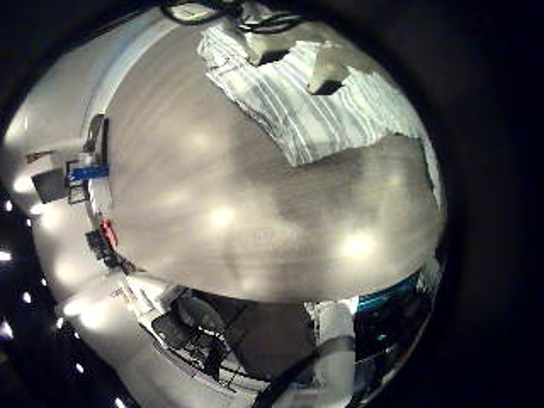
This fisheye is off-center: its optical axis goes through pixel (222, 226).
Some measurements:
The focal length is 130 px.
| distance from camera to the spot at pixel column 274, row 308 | 118 cm |
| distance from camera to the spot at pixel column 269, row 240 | 21 cm |
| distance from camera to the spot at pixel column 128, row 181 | 42 cm |
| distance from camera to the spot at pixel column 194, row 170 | 25 cm |
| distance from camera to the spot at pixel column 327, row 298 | 18 cm |
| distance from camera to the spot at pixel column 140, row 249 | 51 cm |
